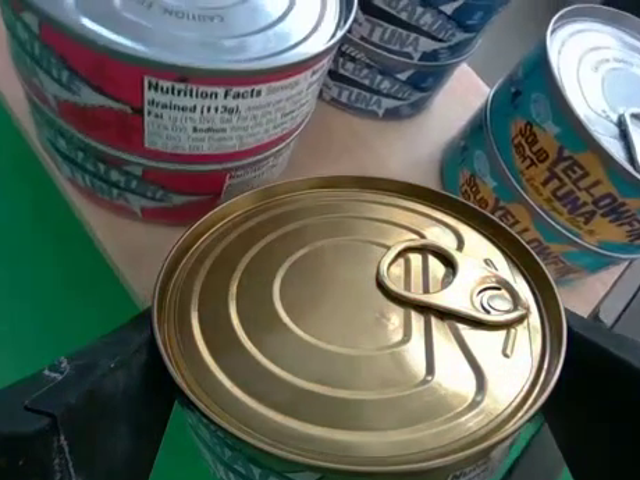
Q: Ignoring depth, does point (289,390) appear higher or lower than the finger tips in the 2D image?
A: Lower.
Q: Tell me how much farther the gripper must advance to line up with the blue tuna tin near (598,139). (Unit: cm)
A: About 3.3 cm.
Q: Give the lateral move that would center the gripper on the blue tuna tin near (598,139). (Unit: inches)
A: 2.7 in right.
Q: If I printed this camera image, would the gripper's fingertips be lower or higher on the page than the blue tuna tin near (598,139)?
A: Lower.
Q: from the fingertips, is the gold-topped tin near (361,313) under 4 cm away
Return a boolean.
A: True
